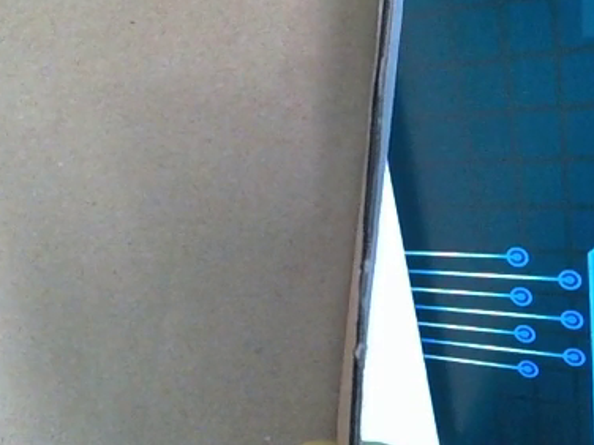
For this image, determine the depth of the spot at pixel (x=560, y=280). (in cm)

46.8 cm

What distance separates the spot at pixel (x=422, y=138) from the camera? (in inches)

18.8 in

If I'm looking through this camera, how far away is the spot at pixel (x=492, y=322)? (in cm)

51.8 cm

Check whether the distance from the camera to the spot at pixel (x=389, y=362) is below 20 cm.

Nope

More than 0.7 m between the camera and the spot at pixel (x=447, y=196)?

Nope

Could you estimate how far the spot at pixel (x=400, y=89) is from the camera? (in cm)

47.0 cm

